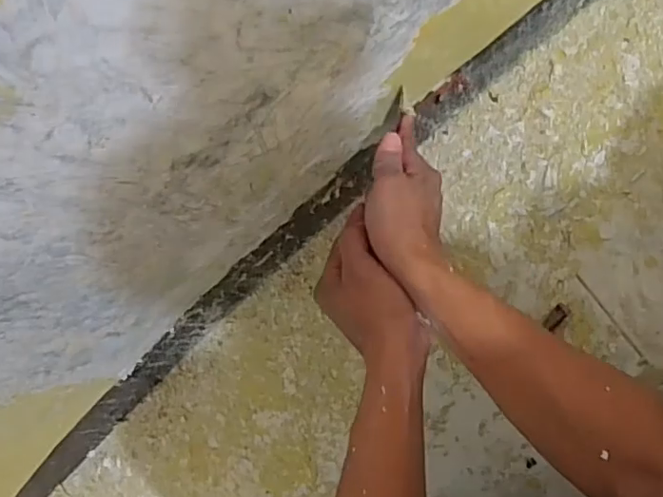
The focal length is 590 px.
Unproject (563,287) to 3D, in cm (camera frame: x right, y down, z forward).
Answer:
(23.2, 3.9, 55.3)

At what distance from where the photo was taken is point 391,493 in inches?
14.71

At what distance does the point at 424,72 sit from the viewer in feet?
1.540

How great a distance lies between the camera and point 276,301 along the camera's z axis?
673mm

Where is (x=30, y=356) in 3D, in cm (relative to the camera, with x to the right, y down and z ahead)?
(-26.4, 9.2, 45.3)

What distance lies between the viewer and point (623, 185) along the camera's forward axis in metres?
0.531

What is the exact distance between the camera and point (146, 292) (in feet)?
1.677

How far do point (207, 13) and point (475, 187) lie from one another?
1.272 ft

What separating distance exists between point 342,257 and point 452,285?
88 millimetres

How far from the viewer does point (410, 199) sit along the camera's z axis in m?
0.425

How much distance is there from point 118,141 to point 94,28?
8.9 cm

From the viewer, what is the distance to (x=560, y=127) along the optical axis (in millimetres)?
557

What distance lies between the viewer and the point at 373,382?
16.14 inches

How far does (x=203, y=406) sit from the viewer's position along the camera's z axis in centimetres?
71.7

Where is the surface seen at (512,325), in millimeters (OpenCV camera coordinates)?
(121, 52, 378)
